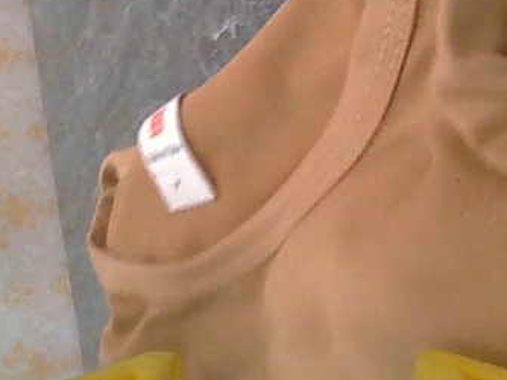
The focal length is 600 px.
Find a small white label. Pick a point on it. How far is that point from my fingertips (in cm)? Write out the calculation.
Where the fingertips would meet: at (298, 378), depth ≈ 9.3 cm
Small white label: at (176, 174), depth ≈ 18.5 cm
Forward = object depth - fingertip depth = 18.5 - 9.3 = 9.2 cm
Right of the fingertips ≈ -3.7 cm
Down from the fingertips ≈ -2.9 cm
Straight-line distance = √(forward² + right² + down²) = √(9.2² + (-3.7)² + (-2.9)²) = 10.3 cm
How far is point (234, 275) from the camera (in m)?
0.180
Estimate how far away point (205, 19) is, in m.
0.252
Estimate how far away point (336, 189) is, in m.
0.144
